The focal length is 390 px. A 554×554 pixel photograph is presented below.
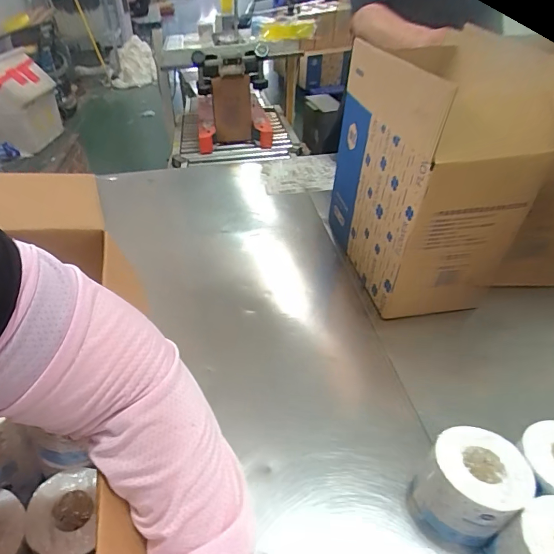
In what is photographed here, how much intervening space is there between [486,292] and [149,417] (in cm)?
80.8

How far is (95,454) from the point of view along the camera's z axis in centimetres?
23.9

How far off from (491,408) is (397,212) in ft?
1.266

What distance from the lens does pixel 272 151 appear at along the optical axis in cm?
217.4

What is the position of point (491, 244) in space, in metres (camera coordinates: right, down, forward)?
(0.376, -0.056, 0.767)

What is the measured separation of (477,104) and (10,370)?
697mm

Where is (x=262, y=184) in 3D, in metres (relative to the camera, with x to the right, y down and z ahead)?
(-0.060, -0.307, 1.316)

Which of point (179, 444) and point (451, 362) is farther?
point (451, 362)

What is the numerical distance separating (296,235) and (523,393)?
0.611 m

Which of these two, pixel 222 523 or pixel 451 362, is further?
pixel 451 362

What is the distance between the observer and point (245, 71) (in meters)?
1.880

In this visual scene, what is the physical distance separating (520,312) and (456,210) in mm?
326

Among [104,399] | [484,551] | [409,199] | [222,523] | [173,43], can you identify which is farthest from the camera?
[173,43]

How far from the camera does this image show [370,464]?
591 millimetres

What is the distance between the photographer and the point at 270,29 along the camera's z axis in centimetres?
196.7

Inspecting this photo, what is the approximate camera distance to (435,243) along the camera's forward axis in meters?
0.726

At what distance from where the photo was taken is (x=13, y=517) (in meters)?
0.381

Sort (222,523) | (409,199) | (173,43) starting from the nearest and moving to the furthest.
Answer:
1. (222,523)
2. (409,199)
3. (173,43)

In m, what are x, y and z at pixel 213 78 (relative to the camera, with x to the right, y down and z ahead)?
(-0.321, -0.946, 1.878)

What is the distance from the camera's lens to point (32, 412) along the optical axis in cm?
20.6

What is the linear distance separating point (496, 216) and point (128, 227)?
2.612ft

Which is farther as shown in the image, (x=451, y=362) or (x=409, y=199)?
(x=451, y=362)

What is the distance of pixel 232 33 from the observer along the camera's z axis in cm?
190.3
